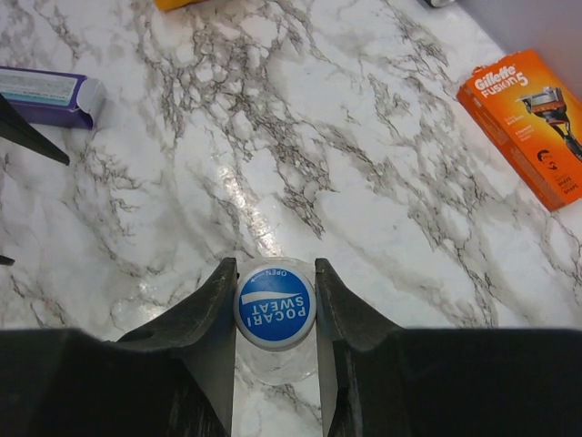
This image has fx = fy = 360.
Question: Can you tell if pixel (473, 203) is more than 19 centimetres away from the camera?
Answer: Yes

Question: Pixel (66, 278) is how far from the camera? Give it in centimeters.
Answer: 37.8 centimetres

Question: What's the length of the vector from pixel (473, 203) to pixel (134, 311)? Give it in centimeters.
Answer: 38.2 centimetres

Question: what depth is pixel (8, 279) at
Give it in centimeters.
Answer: 37.8 centimetres

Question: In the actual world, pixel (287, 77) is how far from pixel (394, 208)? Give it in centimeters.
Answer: 21.0 centimetres

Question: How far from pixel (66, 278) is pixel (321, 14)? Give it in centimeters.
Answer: 45.0 centimetres

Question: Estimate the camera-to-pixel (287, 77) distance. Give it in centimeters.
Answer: 44.6 centimetres

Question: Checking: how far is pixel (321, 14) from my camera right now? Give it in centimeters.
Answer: 47.5 centimetres

